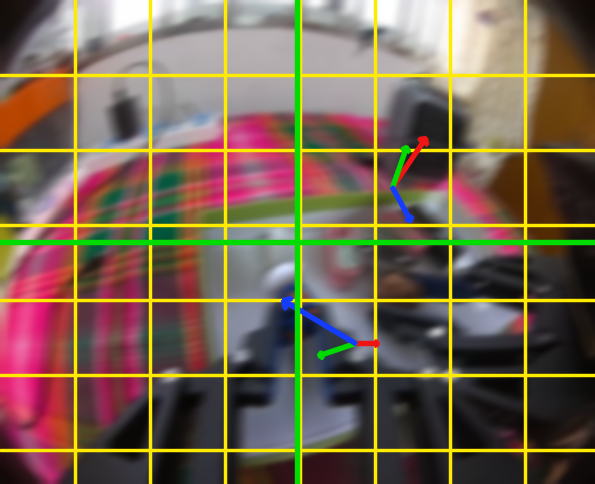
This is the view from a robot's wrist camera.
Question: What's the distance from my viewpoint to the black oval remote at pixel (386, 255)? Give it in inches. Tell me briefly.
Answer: Approximately 5.9 inches.

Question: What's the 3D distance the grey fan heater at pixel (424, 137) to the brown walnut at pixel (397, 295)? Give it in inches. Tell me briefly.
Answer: Straight line: 7.7 inches.

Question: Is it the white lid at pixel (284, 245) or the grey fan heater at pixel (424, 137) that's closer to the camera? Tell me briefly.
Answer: the white lid

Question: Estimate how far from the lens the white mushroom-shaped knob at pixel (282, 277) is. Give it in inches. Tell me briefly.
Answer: About 5.1 inches.

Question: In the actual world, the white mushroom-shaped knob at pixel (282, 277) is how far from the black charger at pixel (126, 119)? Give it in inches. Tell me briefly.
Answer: Somewhere around 13.1 inches.

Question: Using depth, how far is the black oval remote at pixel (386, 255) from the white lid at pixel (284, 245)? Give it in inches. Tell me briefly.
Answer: About 2.8 inches, straight-line.

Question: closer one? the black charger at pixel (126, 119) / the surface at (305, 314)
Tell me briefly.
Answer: The surface at (305, 314).

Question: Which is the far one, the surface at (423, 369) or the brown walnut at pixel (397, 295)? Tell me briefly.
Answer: The brown walnut at pixel (397, 295), I'd say.

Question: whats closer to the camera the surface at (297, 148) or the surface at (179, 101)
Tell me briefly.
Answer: It looks like the surface at (297, 148) is nearer.

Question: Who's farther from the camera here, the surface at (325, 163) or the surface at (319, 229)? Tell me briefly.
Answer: The surface at (325, 163) is further away.

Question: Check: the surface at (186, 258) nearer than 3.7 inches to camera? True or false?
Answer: false

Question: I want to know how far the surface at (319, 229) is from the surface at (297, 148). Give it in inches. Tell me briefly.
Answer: Straight line: 6.4 inches.

